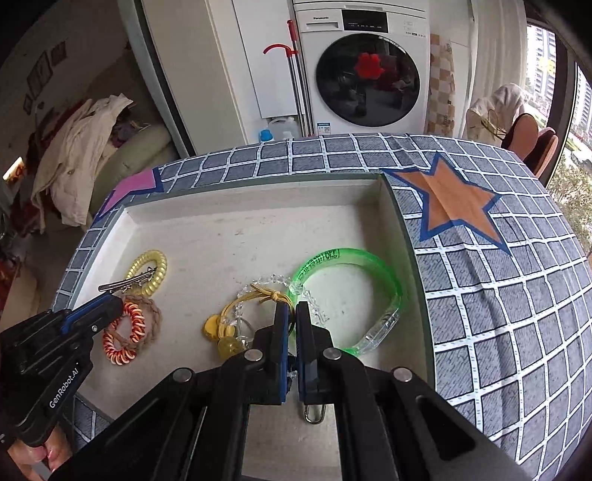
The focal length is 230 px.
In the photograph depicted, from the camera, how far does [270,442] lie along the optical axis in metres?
0.094

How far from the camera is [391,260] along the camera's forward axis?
15.3 cm

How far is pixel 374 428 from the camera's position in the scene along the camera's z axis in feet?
0.140

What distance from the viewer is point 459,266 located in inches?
5.89

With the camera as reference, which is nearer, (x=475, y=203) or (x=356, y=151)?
(x=475, y=203)

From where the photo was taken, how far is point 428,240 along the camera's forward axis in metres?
0.170

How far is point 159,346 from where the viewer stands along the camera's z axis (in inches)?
5.42

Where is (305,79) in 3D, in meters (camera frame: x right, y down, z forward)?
(0.048, -0.700, 0.822)

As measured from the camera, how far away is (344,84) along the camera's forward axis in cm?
86.2

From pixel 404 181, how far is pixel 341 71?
92.0 centimetres

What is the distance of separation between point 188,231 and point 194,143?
34.62 inches

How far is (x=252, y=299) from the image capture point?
150 millimetres

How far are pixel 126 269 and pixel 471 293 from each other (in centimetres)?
32.1

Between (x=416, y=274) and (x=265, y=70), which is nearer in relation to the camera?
(x=416, y=274)

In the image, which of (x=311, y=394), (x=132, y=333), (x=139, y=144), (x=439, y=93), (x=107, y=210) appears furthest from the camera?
(x=439, y=93)

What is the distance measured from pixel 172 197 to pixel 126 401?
0.648ft

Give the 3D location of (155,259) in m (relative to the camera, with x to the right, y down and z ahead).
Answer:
(-0.132, 0.016, 0.187)

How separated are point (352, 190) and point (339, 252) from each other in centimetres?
6.4

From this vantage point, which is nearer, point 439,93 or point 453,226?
point 453,226

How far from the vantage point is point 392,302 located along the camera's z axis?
0.418 ft

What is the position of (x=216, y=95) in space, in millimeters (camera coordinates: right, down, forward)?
(-298, -560, 718)

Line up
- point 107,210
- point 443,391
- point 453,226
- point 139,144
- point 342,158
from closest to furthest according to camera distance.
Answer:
point 443,391 < point 453,226 < point 342,158 < point 107,210 < point 139,144

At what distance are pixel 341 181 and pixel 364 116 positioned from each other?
1.011m
